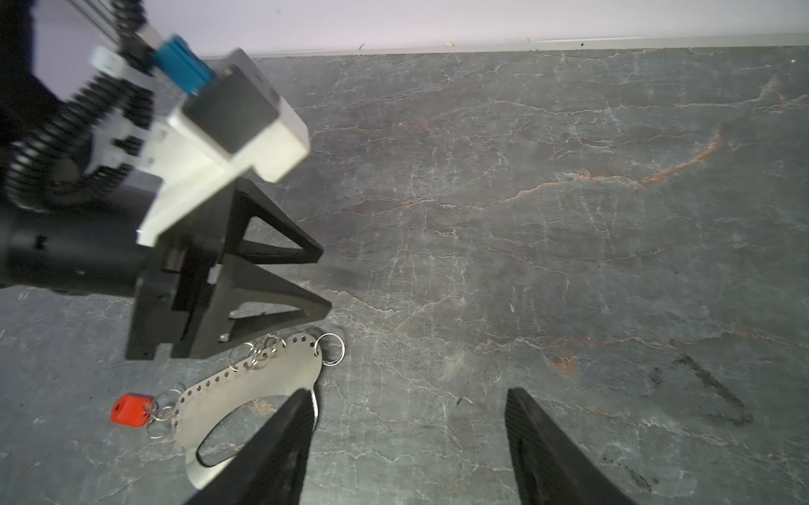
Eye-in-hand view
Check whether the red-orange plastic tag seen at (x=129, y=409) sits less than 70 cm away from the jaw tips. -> yes
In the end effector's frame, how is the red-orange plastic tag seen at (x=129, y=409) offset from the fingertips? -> 26.2 cm to the left, 16.5 cm down, 11.4 cm forward
